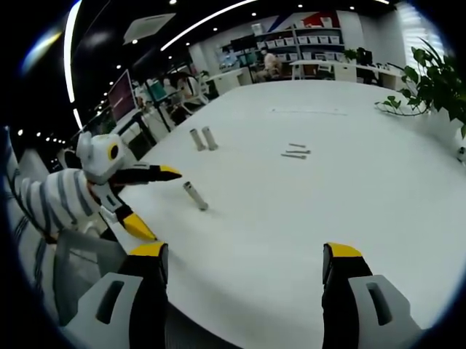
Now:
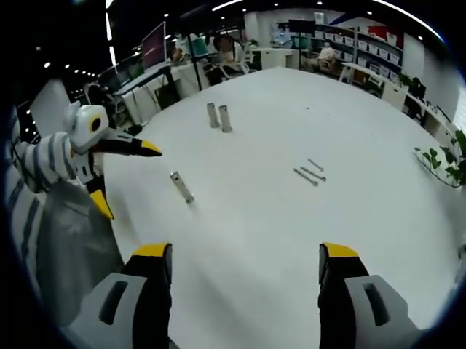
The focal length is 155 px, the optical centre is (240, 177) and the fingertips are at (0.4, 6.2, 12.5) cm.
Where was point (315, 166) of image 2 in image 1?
[297, 146]
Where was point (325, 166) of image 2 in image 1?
[306, 143]
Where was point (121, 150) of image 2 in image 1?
[139, 179]
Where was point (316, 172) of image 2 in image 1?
[301, 150]
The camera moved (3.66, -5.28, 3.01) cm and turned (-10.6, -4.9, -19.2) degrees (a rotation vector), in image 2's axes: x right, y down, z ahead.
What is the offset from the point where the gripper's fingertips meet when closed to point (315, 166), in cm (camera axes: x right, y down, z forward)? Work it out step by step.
Match in image 1: (297, 146)
Lens distortion: small
Without the rotation = (297, 146) rotated by (10.6, 4.9, 19.2) degrees = (328, 139)
Shift in y = 139 − 166 = -27 px
Pixels from centre = 139 − 177 = -38 px
Depth = (focal length × move down − pixels from centre × move ahead) / shift = (155 × (-5.28) − (-38) × 3.01) / (-27) = (-818.4 − (-114.38)) / (-27) = -704.02 / (-27) = 26.1 cm
Right of the camera ≈ 13.8 cm
Down from the camera ≈ -2.1 cm
Offset = (right, down, depth) − fingertips = (13.8, -2.1, 26.1) − (0.4, 6.2, 12.5) = (13.4, -8.3, 13.6) cm
If I closed now, would that point be between the fingertips? no
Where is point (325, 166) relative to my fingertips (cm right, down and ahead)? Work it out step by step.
Match in image 1: (306, 143)
Lens distortion: large, but it mostly cancels out here
Without the rotation = (306, 143) rotated by (10.6, 4.9, 19.2) degrees = (339, 138)
Shift in y = 138 − 166 = -28 px
Pixels from centre = 138 − 177 = -39 px
Depth = (focal length × move down − pixels from centre × move ahead) / shift = (155 × (-5.28) − (-39) × 3.01) / (-28) = (-818.4 − (-117.39)) / (-28) = -701.01 / (-28) = 25.0 cm
Right of the camera ≈ 15.3 cm
Down from the camera ≈ -1.9 cm
Offset = (right, down, depth) − fingertips = (15.3, -1.9, 25.0) − (0.4, 6.2, 12.5) = (14.9, -8.1, 12.5) cm
If I closed now, would that point be between the fingertips? no
